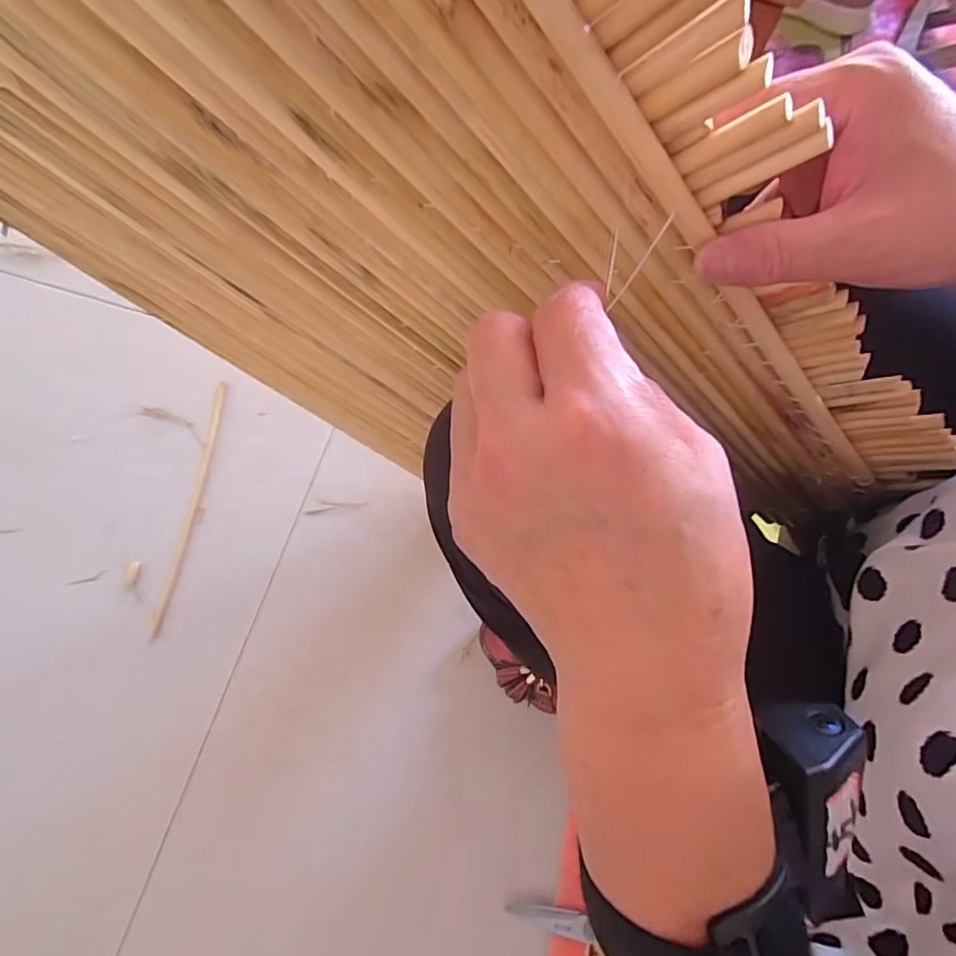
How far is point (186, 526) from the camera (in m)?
0.668
